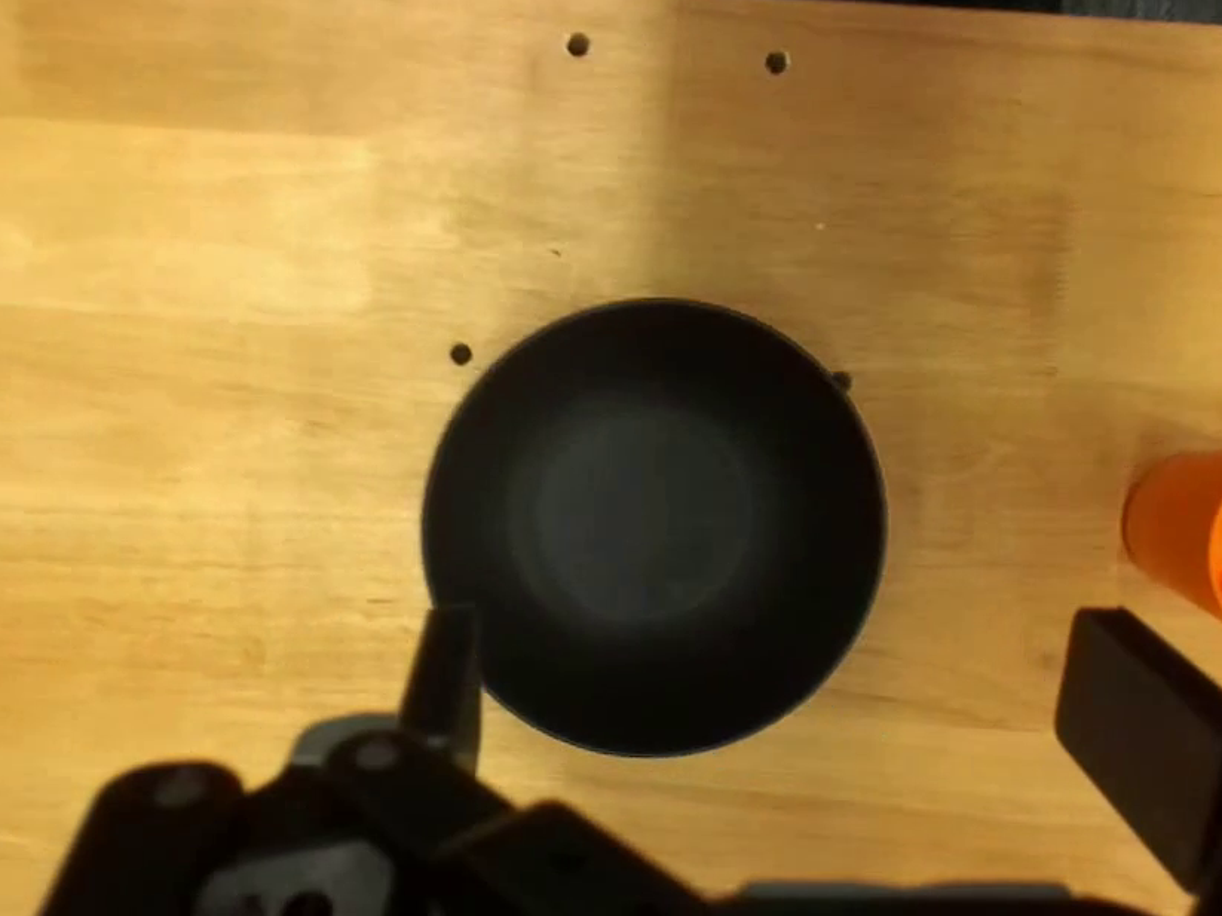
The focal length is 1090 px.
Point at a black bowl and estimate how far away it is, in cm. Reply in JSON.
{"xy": [659, 495], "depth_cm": 46.2}
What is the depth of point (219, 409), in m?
0.470
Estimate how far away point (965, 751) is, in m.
0.481
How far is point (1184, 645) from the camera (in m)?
0.476
